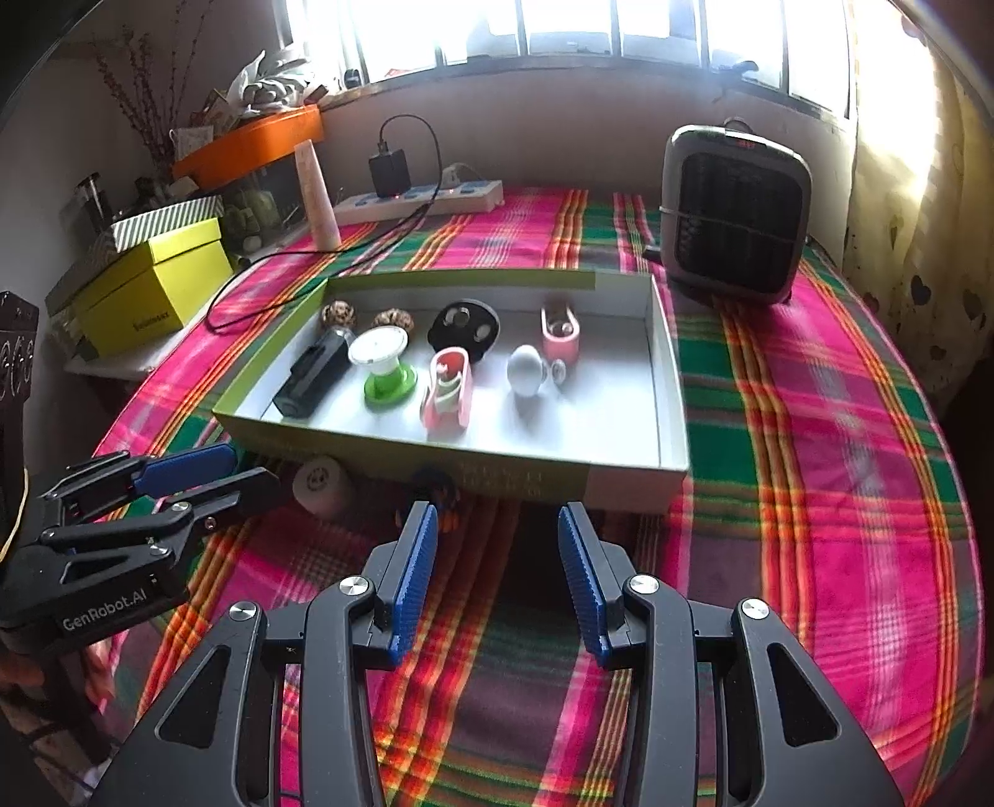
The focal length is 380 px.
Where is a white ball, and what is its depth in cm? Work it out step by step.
Position in the image: (526, 368)
Endpoints: (514, 351), (537, 391)
Size in pixels = √((537 − 514)² + (391 − 351)²) = 46 px
True size ≈ 2.4 cm
Distance = focal length × true size ÷ size in pixels = 380 × 2.4 ÷ 46 = 19.8 cm
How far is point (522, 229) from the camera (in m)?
0.372
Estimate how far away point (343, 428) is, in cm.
20.4
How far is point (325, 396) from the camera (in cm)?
22.3
